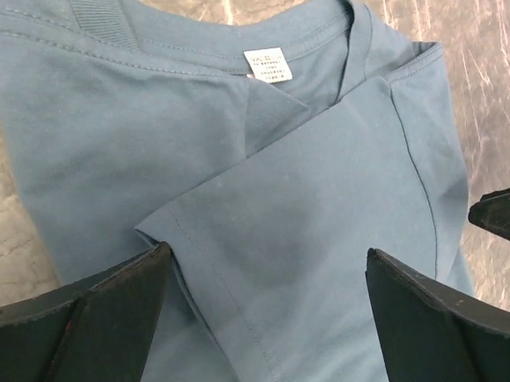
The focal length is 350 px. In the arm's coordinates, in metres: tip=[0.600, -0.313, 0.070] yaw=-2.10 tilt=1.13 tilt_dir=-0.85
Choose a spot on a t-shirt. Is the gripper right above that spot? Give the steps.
T-shirt: at (145, 140)
Going straight down, the gripper lands at: (224, 256)
Error right in the image ≈ -0.045 m
Error up in the image ≈ 0.055 m
Image right, in the arm's axes = (cos(yaw), sin(yaw)) = (cos(-2.10), sin(-2.10)) = (-0.505, -0.863)
Image up, in the arm's axes = (-sin(yaw), cos(yaw)) = (0.863, -0.505)
Move = error right × image right + error up × image up = -0.045 × (-0.505, -0.863) + 0.055 × (0.863, -0.505) = (0.070, 0.011) m
New position = tip + move = (0.600, -0.313) + (0.070, 0.011) = (0.670, -0.302) m
Distance to move = √(0.070² + 0.011²) = 0.071 m
Lined up (within 0.02 m)? 0.071 ≥ 0.02, so no
